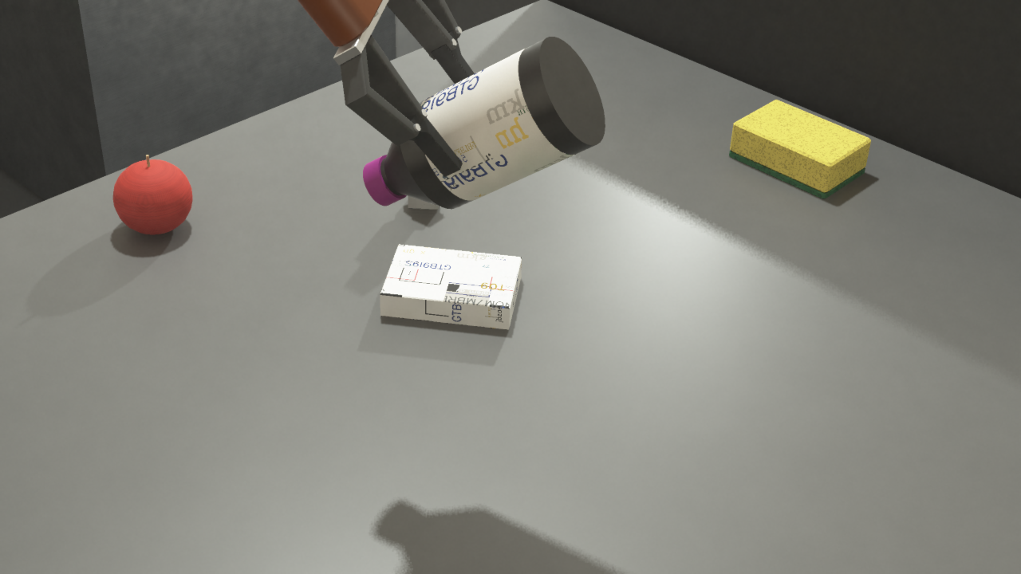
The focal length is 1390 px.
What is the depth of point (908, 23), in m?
1.295
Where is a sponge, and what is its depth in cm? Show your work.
Position in the image: (799, 148)
Edges: (734, 122), (860, 174)
Apparent span = sqrt((860 - 734)^2 + (174 - 122)^2) = 136 px
Real span ≈ 12.4 cm
Depth = focal length * real span / apparent span = 1390 * 12.4 / 136 = 126.7 cm
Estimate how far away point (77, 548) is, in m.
0.883
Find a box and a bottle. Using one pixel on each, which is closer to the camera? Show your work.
Box: at (451, 287), depth ≈ 109.0 cm
Bottle: at (498, 128), depth ≈ 80.7 cm
Compare the depths: 80.7 < 109.0
Answer: bottle
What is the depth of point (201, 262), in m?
1.144
